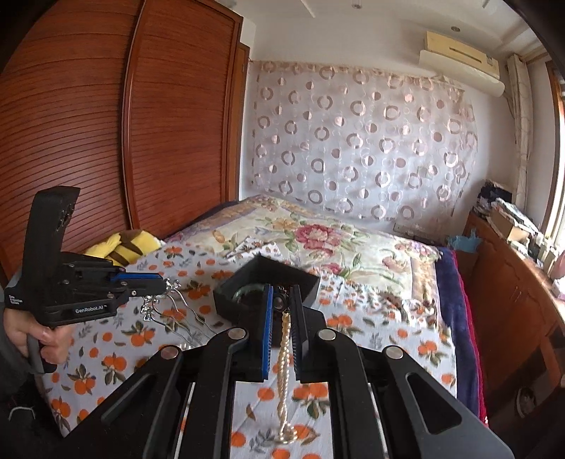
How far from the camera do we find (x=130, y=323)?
0.930ft

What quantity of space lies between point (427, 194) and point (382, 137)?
666 millimetres

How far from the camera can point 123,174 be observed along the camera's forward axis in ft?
2.403

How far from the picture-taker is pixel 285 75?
5.772 ft

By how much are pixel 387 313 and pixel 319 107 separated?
6.178ft

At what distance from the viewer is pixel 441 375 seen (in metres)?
0.221

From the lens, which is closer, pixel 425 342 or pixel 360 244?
pixel 425 342

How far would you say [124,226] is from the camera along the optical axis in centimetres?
83.4

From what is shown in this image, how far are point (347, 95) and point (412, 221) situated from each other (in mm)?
1344

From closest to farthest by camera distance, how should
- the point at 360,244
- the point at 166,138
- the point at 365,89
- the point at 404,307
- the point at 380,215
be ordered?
the point at 404,307
the point at 166,138
the point at 360,244
the point at 365,89
the point at 380,215

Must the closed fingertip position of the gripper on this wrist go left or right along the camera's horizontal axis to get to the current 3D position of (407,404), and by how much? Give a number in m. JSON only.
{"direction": "right", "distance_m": 0.036}

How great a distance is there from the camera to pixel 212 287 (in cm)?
39.4

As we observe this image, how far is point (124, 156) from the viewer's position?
698mm

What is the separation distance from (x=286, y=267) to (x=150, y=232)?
34.92 inches

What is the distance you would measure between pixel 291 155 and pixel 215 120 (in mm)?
1091

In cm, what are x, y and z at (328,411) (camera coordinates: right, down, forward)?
(5.9, 21.4, 20.1)

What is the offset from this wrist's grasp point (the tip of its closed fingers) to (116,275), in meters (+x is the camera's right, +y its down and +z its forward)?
(-0.174, 0.002, 0.047)

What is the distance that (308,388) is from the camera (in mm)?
232

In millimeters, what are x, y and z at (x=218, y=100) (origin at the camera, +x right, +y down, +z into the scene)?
(-382, -842, 1093)

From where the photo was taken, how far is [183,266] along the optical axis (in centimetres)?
44.1

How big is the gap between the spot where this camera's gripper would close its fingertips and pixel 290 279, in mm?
256

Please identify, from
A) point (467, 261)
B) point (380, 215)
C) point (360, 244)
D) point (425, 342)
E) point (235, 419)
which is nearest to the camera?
point (235, 419)

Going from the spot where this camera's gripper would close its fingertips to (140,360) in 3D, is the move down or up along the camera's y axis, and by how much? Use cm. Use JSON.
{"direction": "down", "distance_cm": 14.1}

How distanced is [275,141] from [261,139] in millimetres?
165

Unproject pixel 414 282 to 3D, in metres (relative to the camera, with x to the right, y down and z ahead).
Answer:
(0.633, 0.209, 0.881)

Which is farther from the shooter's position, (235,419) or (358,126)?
(358,126)

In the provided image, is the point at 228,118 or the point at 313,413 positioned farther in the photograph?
the point at 228,118
